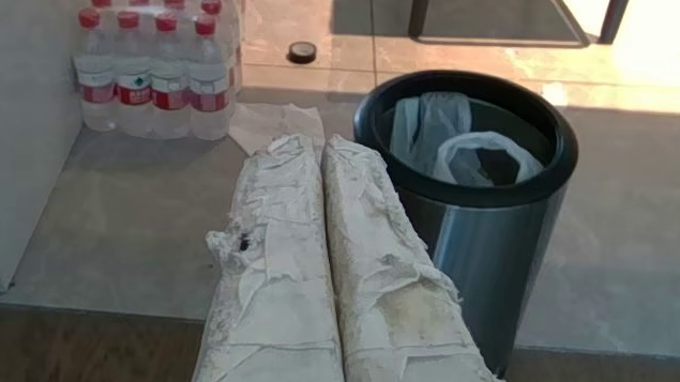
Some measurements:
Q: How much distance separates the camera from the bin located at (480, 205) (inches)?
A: roughly 24.0 inches
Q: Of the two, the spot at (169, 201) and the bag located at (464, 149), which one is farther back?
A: the spot at (169, 201)
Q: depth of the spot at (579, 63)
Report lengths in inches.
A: roughly 57.4 inches
